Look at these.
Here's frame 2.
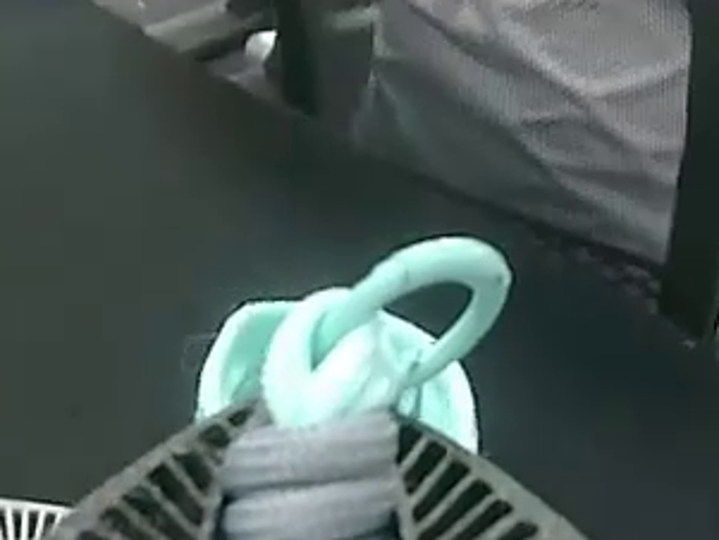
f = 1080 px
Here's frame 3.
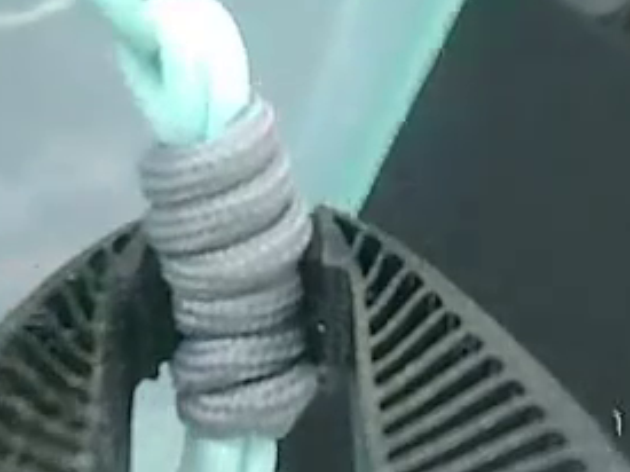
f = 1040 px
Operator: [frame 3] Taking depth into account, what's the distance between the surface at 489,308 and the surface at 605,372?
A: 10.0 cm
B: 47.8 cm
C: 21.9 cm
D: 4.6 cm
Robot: D
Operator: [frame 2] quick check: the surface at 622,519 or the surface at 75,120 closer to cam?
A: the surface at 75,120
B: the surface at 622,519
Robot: B
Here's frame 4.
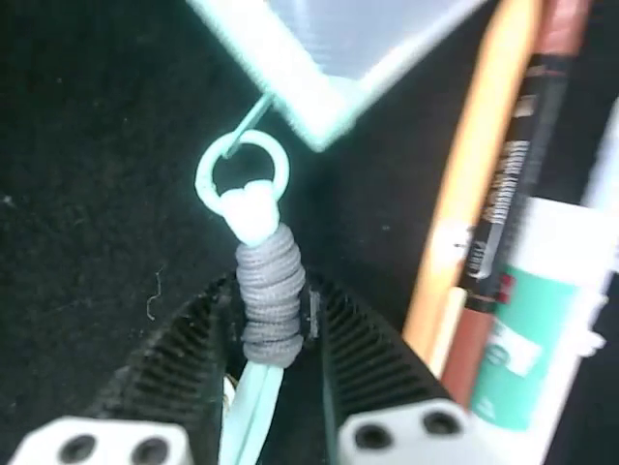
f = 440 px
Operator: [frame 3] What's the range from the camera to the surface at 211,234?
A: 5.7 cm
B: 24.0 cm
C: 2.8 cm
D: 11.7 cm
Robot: D
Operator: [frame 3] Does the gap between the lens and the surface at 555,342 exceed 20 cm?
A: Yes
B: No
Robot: A
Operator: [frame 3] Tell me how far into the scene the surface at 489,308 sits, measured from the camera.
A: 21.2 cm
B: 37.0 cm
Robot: B
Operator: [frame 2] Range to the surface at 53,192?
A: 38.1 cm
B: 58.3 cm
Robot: B
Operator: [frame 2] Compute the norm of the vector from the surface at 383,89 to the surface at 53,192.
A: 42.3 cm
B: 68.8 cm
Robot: A
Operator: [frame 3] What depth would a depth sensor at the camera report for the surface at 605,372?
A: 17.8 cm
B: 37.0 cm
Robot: B
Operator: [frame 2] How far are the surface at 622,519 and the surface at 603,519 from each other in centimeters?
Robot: 0.8 cm.
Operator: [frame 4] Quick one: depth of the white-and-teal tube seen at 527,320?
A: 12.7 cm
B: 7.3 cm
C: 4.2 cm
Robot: A
